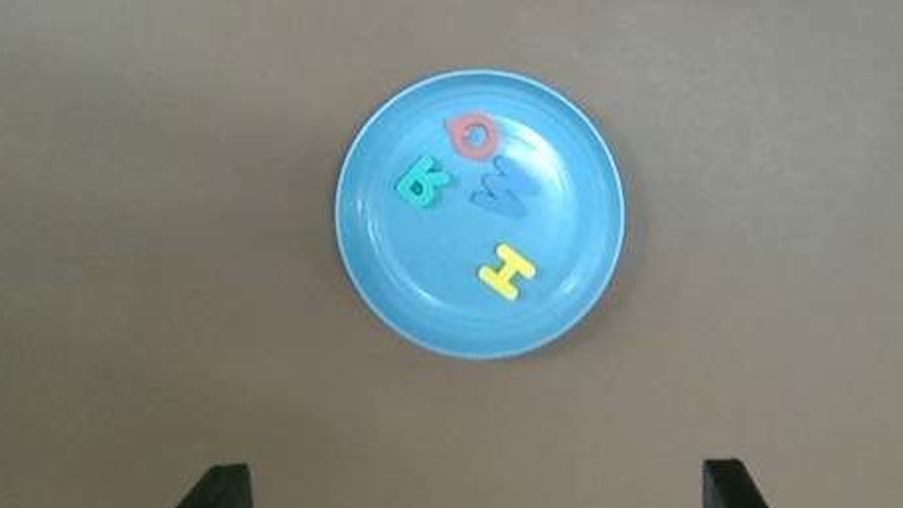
**how far left-right is the blue plate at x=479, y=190 relative to the hand
Give it in centimetres. Tell me briefly.**
Around 2.1 cm left.

**The blue plate relative to the end effector axis, up/down, as seen from the wrist camera (centimetres)? Tell me briefly.**
1.8 cm up relative to the gripper axis.

**Along the gripper's forward direction, how far do the fingertips have left to the blue plate (centimetres)? Tell me briefly.**
37.5 cm in the pointing direction.

